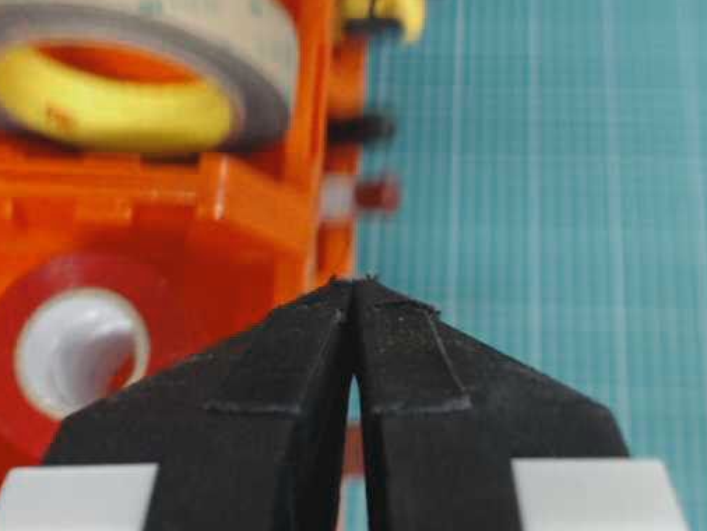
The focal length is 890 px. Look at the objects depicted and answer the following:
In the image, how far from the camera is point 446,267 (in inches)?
21.93

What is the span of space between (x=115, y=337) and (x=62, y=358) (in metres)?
0.02

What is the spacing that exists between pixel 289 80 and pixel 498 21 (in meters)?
0.35

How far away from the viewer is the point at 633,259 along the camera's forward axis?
54.7 cm

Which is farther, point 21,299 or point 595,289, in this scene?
point 595,289

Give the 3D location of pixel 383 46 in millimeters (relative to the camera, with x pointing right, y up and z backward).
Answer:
(21, 152, -615)

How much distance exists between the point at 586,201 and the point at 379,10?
0.22 meters

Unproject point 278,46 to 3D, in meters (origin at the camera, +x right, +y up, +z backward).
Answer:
(-0.024, 0.071, -0.289)

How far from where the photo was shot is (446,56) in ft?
1.99

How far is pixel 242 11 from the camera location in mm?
273

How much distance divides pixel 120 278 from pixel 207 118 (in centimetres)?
9.6

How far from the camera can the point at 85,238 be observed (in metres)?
0.31

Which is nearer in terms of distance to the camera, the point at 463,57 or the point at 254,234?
the point at 254,234

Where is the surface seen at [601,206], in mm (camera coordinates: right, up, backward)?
(157, 38, -560)

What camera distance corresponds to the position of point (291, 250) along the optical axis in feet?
0.98

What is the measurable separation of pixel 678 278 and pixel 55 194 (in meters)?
0.39

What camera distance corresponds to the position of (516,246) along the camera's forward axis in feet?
1.83

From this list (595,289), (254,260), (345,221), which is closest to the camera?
(254,260)

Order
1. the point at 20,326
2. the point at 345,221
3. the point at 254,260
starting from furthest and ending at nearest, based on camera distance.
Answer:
the point at 345,221
the point at 254,260
the point at 20,326

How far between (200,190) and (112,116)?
0.300 feet

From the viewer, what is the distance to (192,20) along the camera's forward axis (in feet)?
0.85

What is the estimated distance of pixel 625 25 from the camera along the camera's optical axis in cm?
60.3

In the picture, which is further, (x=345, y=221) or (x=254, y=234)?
(x=345, y=221)
